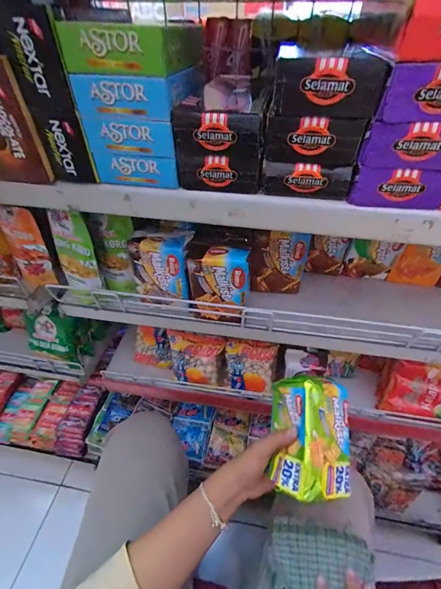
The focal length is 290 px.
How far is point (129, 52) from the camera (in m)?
0.24
